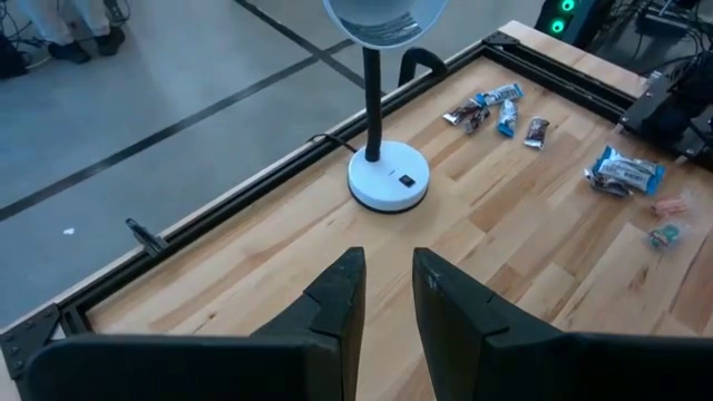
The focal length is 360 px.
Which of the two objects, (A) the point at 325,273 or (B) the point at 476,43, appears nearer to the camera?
(A) the point at 325,273

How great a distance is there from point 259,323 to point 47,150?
199.9 cm

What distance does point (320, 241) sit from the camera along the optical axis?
0.513 m

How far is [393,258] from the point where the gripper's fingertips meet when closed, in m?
0.395

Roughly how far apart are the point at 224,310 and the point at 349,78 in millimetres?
1916

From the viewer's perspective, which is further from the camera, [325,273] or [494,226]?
[494,226]

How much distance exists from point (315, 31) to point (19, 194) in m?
1.895

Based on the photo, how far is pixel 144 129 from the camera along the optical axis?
73.94 inches

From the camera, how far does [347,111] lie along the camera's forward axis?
196.7 cm

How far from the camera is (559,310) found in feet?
1.497

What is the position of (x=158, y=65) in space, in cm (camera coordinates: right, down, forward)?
(-124.6, -86.0, 222.5)

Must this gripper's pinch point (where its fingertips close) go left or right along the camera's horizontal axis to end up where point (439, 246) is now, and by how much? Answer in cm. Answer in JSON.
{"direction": "right", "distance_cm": 10.4}

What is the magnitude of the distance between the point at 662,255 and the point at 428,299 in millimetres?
589

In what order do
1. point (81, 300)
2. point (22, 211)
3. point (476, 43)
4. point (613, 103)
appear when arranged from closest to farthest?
1. point (81, 300)
2. point (613, 103)
3. point (476, 43)
4. point (22, 211)

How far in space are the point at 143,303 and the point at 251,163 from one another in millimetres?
1347

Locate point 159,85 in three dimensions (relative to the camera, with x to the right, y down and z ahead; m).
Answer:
(-1.173, -0.697, 2.109)

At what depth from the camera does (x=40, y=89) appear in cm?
206.8

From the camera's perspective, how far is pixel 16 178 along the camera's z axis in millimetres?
1673

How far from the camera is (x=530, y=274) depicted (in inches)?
19.11

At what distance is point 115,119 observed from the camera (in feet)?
6.313

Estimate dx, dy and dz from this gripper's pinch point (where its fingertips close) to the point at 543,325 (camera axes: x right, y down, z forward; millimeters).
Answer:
(22, 2, -47)

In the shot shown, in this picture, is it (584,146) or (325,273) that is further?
(584,146)

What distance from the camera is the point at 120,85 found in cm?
210.5

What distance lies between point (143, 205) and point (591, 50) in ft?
8.489

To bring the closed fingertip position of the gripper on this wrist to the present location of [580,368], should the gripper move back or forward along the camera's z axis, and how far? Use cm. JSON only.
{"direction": "back", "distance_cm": 7.1}

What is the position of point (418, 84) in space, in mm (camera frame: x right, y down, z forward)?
(118, -237, 717)

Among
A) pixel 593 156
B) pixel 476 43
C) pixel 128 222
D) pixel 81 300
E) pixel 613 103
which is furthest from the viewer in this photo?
pixel 476 43
